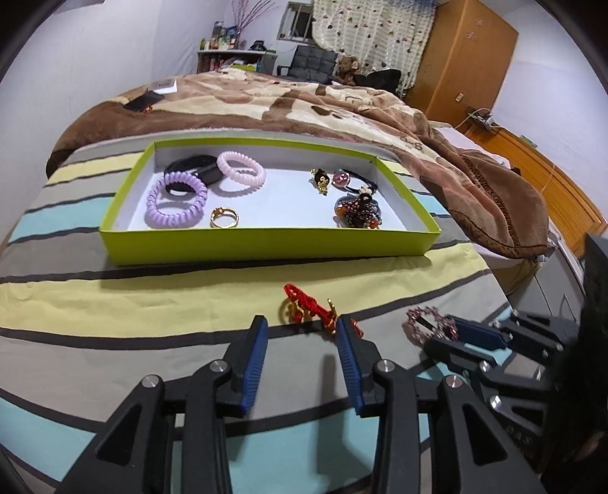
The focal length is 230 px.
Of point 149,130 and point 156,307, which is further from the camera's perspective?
point 149,130

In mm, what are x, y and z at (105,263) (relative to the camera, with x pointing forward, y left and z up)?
(127, 144, -2)

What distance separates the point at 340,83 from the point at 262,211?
2.418 m

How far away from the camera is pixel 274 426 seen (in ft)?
0.317

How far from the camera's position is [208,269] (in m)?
0.147

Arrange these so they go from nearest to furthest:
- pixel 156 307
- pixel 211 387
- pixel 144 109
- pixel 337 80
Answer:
pixel 211 387 < pixel 156 307 < pixel 144 109 < pixel 337 80

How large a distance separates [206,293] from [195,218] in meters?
0.072

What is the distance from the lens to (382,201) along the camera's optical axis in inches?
10.39

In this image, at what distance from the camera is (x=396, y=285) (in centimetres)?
17.8

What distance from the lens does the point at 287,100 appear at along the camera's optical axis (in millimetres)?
704

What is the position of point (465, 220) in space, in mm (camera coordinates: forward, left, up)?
(477, -416, 102)

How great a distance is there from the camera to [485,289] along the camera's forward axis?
205mm

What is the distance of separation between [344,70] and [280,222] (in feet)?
8.030

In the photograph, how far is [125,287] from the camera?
0.401 feet

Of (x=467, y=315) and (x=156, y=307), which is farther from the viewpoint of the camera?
(x=467, y=315)

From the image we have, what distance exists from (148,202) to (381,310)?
202mm

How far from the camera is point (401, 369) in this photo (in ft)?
0.240

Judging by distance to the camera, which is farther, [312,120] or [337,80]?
[337,80]

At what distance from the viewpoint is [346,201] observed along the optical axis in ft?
0.700

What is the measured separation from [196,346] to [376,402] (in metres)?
0.096

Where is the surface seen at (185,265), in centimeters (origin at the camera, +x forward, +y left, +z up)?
(14.4, 7.8, -0.3)

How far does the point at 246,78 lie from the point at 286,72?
3.870ft

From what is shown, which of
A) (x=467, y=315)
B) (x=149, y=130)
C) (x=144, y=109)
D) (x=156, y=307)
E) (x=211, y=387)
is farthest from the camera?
(x=144, y=109)
